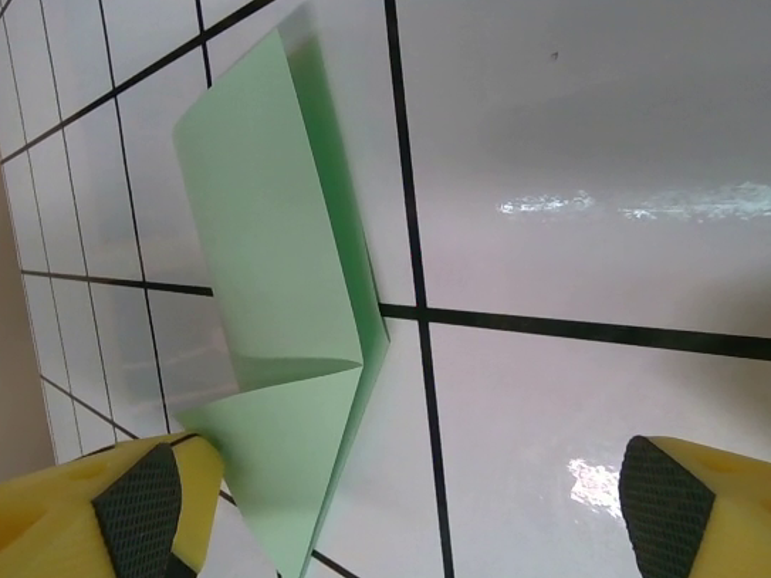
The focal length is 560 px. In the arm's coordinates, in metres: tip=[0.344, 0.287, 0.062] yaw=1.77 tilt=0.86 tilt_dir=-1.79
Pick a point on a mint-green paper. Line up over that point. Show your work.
Mint-green paper: at (260, 151)
Where the gripper would land: (557, 389)
Error right in the picture ≈ -0.114 m
Error up in the picture ≈ 0.058 m
Picture right, in the arm's axes = (cos(yaw), sin(yaw)) = (cos(1.77), sin(1.77)) = (-0.198, 0.980)
Picture up, in the arm's axes = (-sin(yaw), cos(yaw)) = (-0.980, -0.198)
Move = error right × picture right + error up × picture up = -0.114 × (-0.198, 0.980) + 0.058 × (-0.980, -0.198) = (-0.034, -0.123) m
New position = tip + move = (0.344, 0.287) + (-0.034, -0.123) = (0.310, 0.164) m
Length of the move = √((-0.034)² + (-0.123)²) = 0.128 m
Lined up before moving (within 0.02 m)? 0.128 ≥ 0.02, so no
